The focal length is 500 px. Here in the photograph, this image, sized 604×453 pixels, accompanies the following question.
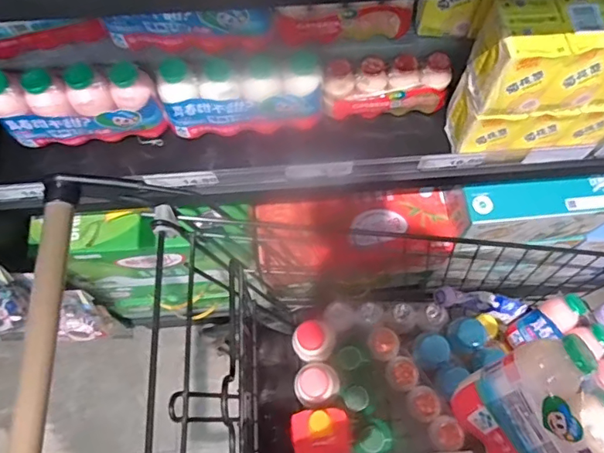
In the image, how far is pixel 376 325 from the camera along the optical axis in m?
0.78

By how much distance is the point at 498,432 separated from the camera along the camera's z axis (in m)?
0.43

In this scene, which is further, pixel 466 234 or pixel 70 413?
pixel 70 413

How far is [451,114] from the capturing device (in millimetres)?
690

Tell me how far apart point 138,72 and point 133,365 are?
2.944 feet

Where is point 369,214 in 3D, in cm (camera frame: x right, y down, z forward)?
(12.4, -2.2, 91.1)

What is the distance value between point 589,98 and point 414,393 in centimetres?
45.5

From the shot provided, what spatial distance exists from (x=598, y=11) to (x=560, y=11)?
4.1 cm

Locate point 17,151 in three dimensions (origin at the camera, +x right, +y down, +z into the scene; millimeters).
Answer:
(-395, -105, 705)

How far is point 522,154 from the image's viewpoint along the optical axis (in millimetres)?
693

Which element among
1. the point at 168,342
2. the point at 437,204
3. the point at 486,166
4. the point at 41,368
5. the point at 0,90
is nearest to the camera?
the point at 41,368

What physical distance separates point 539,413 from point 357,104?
450mm

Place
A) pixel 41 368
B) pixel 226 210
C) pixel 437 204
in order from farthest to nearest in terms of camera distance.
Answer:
pixel 437 204 > pixel 226 210 > pixel 41 368

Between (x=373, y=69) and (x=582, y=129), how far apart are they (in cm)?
28.7

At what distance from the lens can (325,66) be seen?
654mm

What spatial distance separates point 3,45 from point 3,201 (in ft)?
0.67

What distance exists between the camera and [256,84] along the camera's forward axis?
631 mm

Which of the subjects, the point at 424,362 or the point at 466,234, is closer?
the point at 424,362

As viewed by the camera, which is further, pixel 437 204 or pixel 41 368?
pixel 437 204

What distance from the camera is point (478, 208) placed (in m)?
0.82

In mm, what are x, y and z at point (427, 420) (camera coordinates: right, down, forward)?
(181, 280, 715)

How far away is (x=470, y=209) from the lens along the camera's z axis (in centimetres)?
82.5

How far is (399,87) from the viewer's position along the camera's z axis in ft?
2.22
